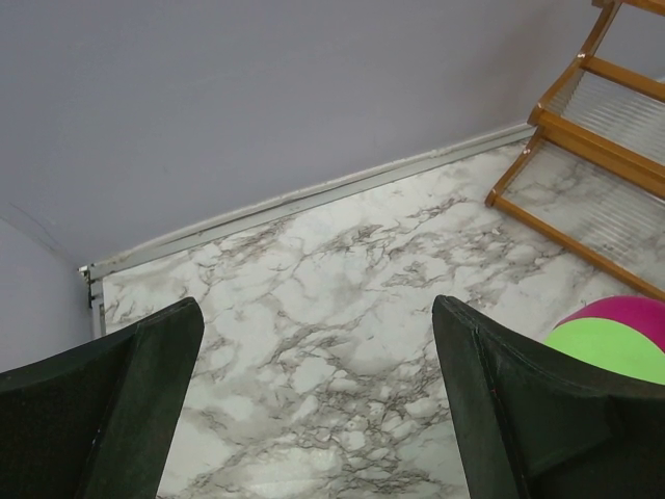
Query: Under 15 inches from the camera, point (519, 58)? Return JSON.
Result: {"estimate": false}
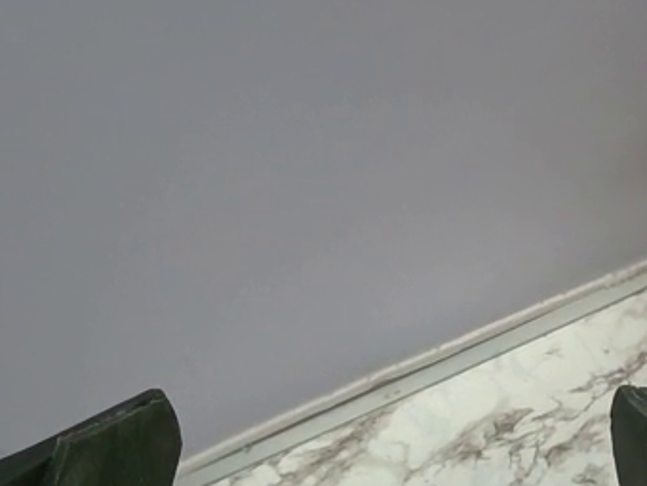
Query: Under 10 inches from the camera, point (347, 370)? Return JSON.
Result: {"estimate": false}
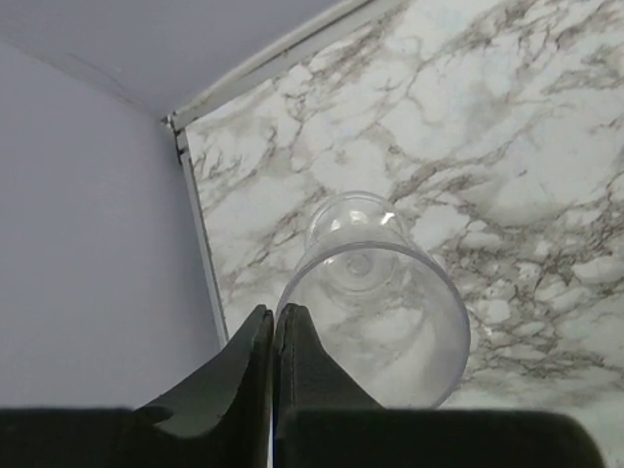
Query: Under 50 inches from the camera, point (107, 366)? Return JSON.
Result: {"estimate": true}
